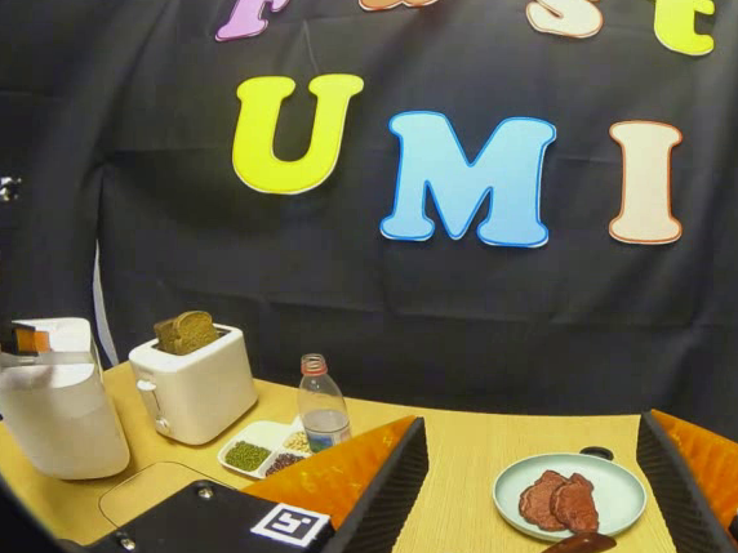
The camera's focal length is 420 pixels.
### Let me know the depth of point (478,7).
759 millimeters.

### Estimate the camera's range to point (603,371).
730 millimeters.

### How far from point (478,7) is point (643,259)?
766 millimeters.

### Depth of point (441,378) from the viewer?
859 millimeters.

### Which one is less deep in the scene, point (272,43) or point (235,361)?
Point (235,361).

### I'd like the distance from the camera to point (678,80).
619 millimeters.

